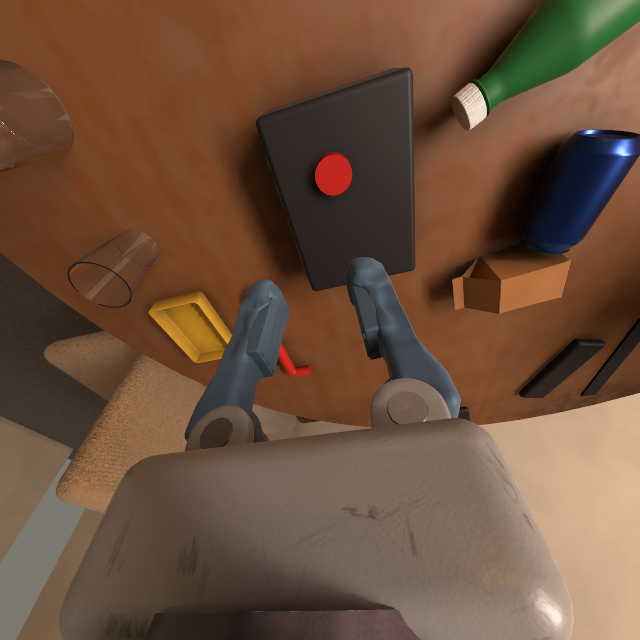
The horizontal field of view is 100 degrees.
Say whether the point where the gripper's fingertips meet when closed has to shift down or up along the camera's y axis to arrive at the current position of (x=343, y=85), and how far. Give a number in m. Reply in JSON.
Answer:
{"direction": "up", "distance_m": 0.208}

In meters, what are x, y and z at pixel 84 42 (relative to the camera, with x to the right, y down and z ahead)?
(-0.215, -0.254, 0.244)

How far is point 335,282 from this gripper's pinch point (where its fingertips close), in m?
0.237

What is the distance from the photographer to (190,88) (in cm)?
26.7

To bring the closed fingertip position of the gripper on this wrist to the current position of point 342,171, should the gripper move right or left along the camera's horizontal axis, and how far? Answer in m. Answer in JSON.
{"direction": "right", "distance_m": 0.024}

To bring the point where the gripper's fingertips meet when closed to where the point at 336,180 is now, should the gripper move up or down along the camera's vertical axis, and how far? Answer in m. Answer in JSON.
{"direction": "up", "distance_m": 0.123}

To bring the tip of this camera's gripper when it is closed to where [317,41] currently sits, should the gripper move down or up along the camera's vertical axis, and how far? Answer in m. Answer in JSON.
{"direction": "up", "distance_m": 0.243}

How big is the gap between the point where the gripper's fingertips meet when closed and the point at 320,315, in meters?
0.354

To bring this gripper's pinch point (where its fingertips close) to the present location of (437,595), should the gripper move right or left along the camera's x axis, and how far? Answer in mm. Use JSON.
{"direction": "right", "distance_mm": 16}

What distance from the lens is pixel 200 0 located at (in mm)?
228

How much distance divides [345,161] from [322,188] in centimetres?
3.2

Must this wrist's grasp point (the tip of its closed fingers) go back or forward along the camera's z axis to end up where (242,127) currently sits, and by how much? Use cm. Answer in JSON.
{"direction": "forward", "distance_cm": 16.6}

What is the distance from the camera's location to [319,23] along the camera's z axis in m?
0.238

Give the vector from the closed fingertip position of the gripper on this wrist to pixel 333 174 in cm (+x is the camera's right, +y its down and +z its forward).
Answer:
(1.5, -12.7, 13.5)

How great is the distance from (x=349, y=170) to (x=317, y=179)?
0.104ft

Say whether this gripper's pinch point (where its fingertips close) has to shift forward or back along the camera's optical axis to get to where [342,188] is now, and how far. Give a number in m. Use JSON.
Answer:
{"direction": "forward", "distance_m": 0.144}

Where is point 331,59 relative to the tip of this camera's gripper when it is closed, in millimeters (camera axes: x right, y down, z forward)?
(13, -234, 131)

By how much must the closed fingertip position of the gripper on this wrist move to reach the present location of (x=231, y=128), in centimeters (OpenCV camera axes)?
(-9.4, -19.4, 16.7)

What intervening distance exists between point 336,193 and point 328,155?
3.4 centimetres

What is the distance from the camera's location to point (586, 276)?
42.5 cm
